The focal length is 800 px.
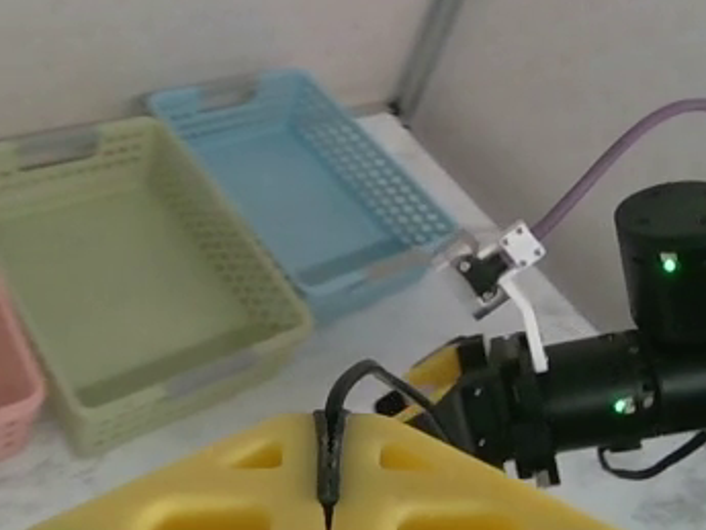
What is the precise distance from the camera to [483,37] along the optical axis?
0.998 meters

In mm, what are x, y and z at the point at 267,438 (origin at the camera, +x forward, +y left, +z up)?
(85, 9, -18)

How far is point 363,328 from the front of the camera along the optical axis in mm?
798

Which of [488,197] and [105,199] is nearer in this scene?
[105,199]

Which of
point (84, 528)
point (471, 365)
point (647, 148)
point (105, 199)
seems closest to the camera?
point (84, 528)

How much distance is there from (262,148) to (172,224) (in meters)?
0.180

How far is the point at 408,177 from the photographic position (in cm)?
84.6

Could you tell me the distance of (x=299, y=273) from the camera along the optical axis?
816 mm

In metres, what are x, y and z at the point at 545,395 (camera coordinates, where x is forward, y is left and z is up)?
(0.402, -0.095, -0.064)

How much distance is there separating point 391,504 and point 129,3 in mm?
749

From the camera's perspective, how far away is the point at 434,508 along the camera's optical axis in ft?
0.238

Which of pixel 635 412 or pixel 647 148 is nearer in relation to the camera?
pixel 635 412

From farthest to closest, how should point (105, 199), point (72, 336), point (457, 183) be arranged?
point (457, 183) > point (105, 199) > point (72, 336)

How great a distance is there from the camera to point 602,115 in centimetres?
89.8

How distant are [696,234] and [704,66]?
51.1cm

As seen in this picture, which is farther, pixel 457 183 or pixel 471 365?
pixel 457 183

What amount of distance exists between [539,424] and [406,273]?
41.8cm

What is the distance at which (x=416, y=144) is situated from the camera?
104.8 cm

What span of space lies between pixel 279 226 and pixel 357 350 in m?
0.168

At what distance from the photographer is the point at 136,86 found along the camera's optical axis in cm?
82.4

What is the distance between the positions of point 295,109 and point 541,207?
1.081 feet

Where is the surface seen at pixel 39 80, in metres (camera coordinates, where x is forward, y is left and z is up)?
(0.744, 0.300, 0.177)

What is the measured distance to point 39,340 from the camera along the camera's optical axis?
1.905 feet
